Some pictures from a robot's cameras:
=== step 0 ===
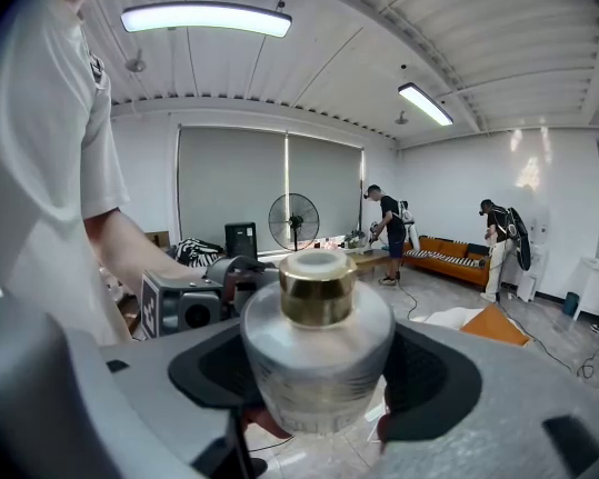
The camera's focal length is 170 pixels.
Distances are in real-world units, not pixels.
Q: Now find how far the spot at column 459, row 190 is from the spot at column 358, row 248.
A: 2.40 m
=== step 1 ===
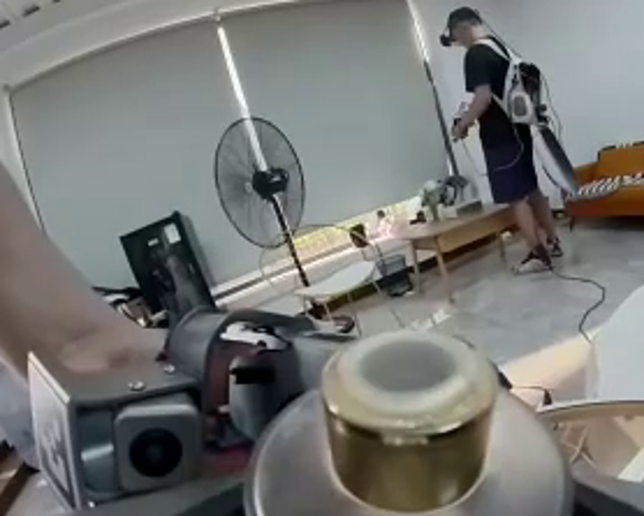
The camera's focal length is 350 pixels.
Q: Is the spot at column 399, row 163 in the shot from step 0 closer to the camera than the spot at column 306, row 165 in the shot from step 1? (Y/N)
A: N
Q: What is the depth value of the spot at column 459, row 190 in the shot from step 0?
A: 2.37 m
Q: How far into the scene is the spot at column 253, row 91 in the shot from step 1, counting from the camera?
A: 2.88 m
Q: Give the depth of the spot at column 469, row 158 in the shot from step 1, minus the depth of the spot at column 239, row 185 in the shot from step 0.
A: 0.63 m
